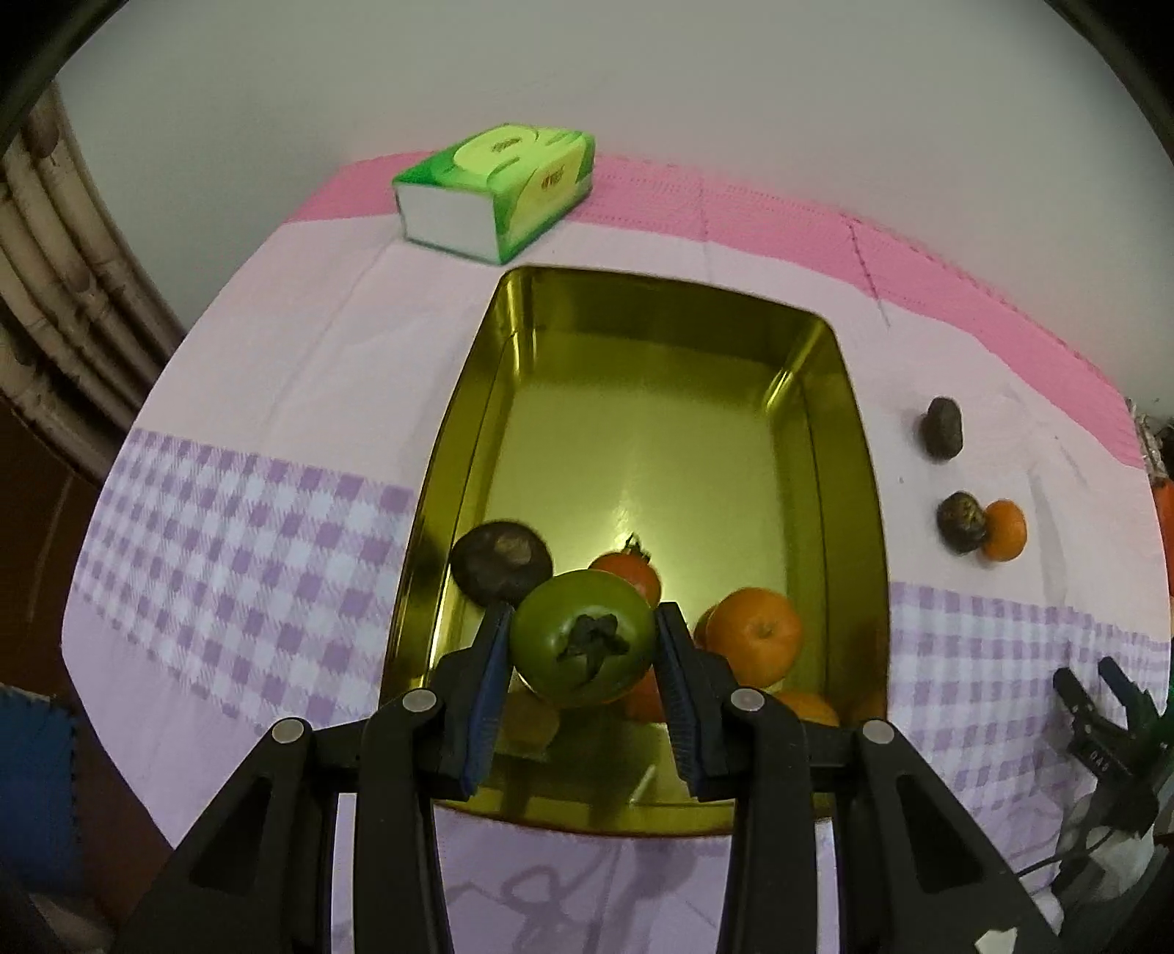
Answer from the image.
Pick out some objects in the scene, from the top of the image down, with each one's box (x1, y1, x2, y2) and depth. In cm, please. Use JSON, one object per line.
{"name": "green tissue pack", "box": [393, 124, 594, 264], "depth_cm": 22.7}
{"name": "gold metal tray", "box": [382, 266, 888, 834], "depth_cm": 22.3}
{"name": "dark purple fruit", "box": [919, 396, 963, 461], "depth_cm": 21.0}
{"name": "dark purple fruit", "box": [936, 492, 987, 554], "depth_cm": 19.2}
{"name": "dark purple fruit", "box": [449, 521, 553, 608], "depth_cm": 16.2}
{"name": "red tomato", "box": [589, 534, 662, 607], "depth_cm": 16.6}
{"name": "orange fruit", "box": [703, 588, 803, 688], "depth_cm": 15.1}
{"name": "orange fruit", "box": [624, 669, 666, 723], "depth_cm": 15.1}
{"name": "orange fruit", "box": [773, 690, 839, 727], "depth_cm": 14.1}

